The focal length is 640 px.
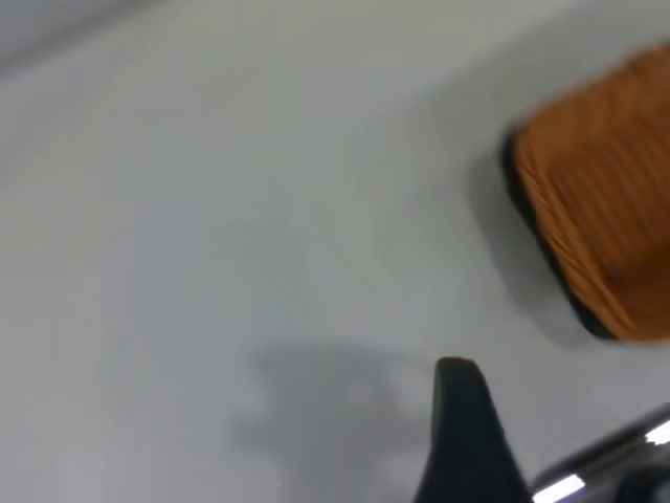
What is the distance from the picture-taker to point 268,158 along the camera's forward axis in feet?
1.993

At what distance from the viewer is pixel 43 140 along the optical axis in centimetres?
61.8

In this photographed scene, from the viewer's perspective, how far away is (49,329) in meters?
0.590

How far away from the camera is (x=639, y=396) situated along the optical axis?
561mm

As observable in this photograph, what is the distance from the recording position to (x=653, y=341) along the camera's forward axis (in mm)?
454

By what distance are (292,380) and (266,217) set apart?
0.153 metres

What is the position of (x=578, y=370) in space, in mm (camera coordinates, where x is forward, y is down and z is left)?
(566, 98, -207)

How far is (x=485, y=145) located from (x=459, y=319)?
0.540ft

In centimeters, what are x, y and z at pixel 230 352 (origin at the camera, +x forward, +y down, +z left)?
(58.0, 8.5, 10.1)

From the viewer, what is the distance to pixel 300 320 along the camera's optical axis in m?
0.582

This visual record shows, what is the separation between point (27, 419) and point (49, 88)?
0.312m

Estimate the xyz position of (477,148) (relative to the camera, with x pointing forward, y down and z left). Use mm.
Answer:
(600, -104, -127)

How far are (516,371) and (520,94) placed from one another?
25.7 cm

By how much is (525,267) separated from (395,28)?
260 millimetres

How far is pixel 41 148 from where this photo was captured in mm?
617

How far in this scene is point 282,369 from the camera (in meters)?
0.576

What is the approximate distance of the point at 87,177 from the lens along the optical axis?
611 millimetres

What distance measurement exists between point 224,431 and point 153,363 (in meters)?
0.089
